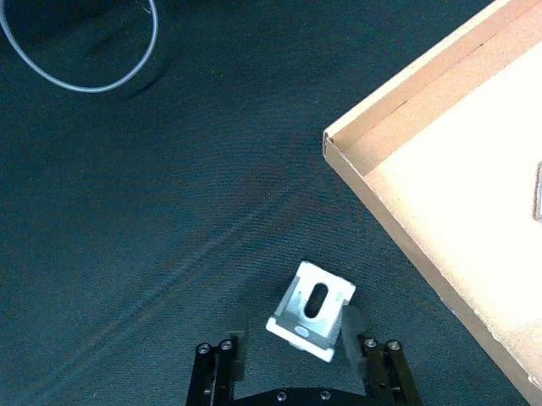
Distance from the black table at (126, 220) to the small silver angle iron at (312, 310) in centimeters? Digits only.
14

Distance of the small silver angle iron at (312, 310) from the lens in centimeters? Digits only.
20

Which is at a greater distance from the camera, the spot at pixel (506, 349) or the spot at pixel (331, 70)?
spot at pixel (331, 70)

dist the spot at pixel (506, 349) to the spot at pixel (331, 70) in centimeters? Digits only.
19

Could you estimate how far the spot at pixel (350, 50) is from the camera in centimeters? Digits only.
23

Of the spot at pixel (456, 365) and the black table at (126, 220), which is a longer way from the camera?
black table at (126, 220)

